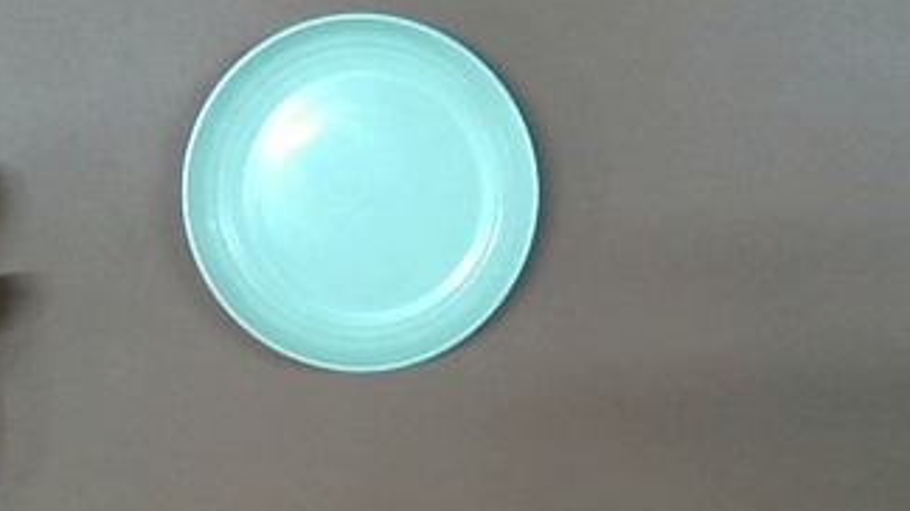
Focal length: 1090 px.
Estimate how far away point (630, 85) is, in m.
0.62
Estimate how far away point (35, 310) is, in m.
0.65
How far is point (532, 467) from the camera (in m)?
0.66
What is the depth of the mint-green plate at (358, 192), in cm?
61.0
